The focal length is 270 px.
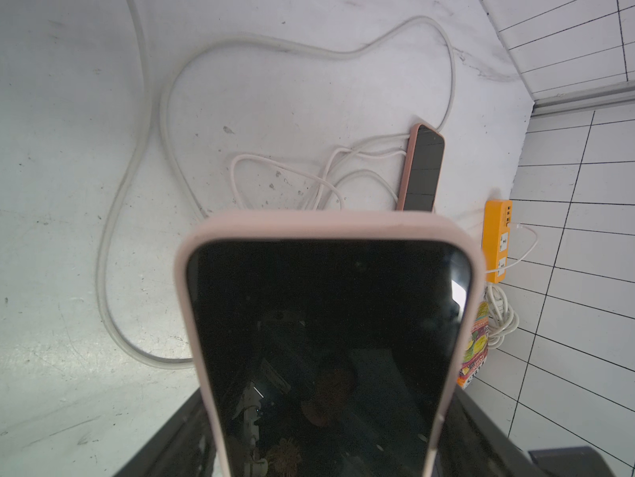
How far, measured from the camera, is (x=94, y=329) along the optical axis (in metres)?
0.197

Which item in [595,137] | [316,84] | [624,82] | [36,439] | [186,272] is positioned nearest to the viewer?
[186,272]

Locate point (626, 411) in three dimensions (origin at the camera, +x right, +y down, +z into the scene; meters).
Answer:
(0.537, 0.282, 0.462)

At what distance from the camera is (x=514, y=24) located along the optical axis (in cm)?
45.6

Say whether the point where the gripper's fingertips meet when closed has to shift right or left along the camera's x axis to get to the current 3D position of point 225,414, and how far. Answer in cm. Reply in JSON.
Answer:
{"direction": "left", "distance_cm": 2.7}

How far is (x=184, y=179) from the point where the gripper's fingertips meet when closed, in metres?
0.188

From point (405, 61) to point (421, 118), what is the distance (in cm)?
7.3

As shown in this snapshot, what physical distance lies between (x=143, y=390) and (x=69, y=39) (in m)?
0.243

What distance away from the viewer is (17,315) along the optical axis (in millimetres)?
172

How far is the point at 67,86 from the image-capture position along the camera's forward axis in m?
0.169

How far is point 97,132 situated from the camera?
181 mm

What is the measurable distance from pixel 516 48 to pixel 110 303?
0.707m

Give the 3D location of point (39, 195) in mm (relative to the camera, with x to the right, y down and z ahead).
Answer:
(-177, -25, 169)

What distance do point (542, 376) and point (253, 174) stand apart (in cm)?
68.9

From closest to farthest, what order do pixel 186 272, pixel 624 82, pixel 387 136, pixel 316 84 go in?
pixel 186 272
pixel 316 84
pixel 387 136
pixel 624 82

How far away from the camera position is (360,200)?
0.335 m

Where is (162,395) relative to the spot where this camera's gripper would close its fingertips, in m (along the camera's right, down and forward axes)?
(-0.136, 0.078, 0.138)

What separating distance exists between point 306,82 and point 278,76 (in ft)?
0.101

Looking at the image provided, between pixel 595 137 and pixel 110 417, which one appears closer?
pixel 110 417

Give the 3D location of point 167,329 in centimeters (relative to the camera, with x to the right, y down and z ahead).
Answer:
(-12.8, 7.2, 22.7)

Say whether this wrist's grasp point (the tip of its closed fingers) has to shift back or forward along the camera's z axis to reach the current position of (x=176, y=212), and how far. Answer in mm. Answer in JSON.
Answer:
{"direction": "forward", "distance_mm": 121}

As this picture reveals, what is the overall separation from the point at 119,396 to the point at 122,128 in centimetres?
19.5

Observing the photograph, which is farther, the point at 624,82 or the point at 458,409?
the point at 624,82

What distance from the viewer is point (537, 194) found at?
0.614 meters

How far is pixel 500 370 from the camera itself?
61.1 centimetres

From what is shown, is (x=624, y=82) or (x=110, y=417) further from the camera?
(x=624, y=82)

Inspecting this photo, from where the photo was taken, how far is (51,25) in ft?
0.529
